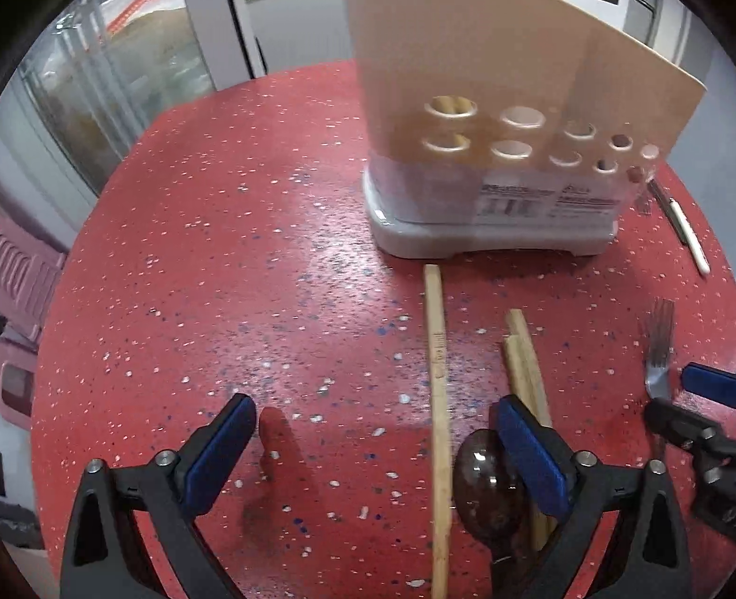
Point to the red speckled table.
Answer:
[230,274]

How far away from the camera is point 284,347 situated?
6.55 inches

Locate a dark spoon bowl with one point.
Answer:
[485,481]

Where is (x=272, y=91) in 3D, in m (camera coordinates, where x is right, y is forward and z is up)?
(-0.150, 0.350, 0.325)

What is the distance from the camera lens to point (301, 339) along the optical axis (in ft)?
0.552

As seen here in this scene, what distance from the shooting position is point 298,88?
0.344m

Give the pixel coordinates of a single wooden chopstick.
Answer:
(438,392)

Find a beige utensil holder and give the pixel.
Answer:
(504,146)

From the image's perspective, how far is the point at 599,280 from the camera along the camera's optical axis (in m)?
0.174

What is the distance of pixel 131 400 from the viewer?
147mm

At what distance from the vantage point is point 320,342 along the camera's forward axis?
0.547 ft

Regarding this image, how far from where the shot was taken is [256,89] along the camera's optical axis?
1.198 ft

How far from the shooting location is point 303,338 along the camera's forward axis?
0.553ft
